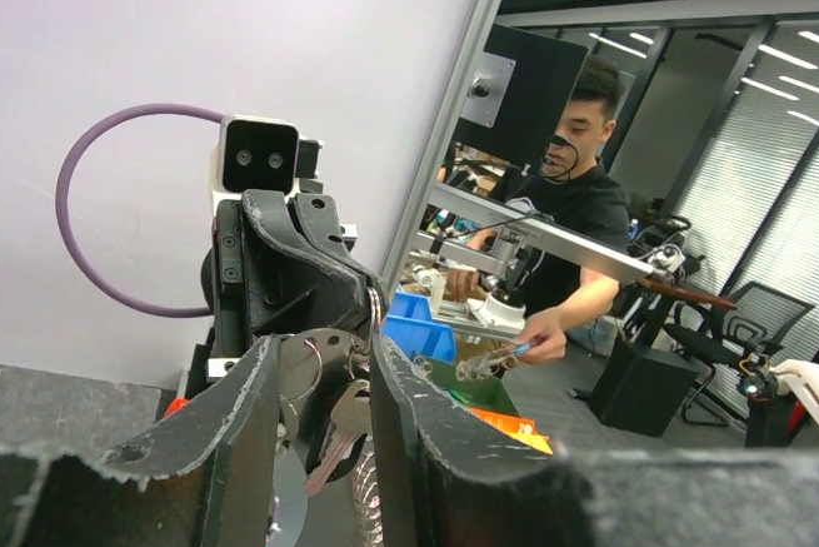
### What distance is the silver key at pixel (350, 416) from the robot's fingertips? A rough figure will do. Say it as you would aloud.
five centimetres

